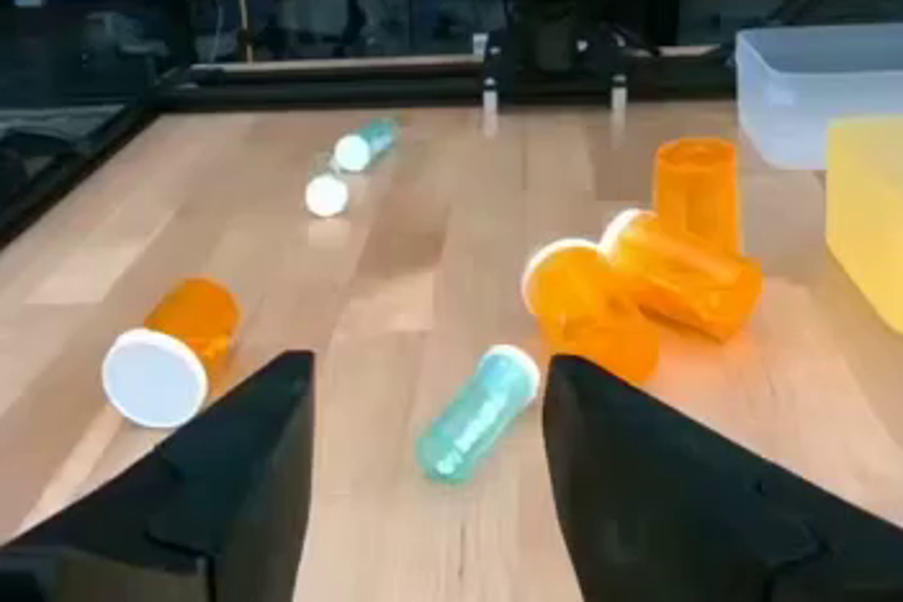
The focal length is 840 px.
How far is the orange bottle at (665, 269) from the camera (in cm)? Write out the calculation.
True span ≈ 7.5 cm
Endpoints: (603, 240), (752, 310)
Apparent span = √((752 - 603)² + (310 - 240)²) = 165 px
Distance from the camera = focal length · true span / apparent span = 840 · 7.5 / 165 = 38.2 cm
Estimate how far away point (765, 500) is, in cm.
6.6
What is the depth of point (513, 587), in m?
0.274
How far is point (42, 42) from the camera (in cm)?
329.3
